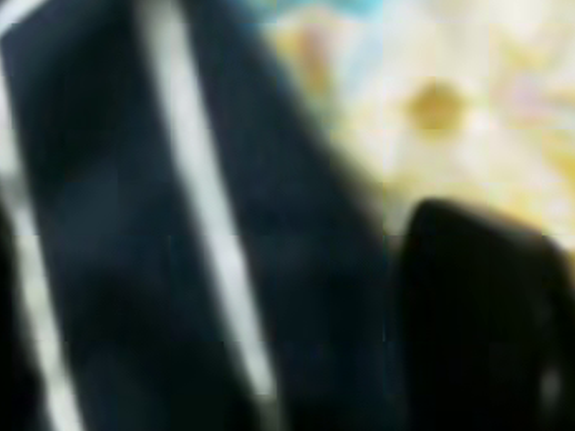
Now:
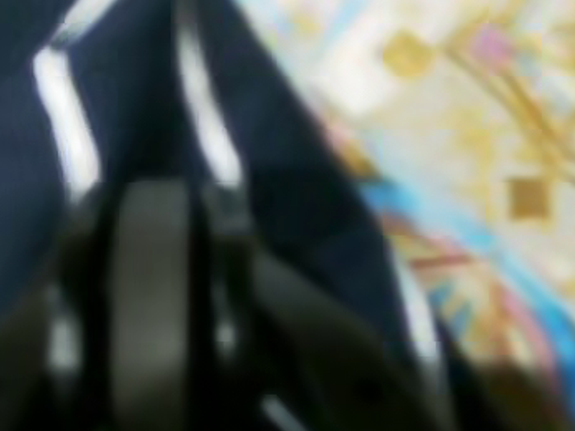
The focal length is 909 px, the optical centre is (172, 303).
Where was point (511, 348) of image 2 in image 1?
out of view
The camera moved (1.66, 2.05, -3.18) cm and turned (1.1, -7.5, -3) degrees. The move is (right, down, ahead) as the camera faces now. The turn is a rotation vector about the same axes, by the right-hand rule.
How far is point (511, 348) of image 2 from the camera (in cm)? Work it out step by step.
Match in image 1: out of view, so can't triangulate
Depth by eye: about 15.4 cm
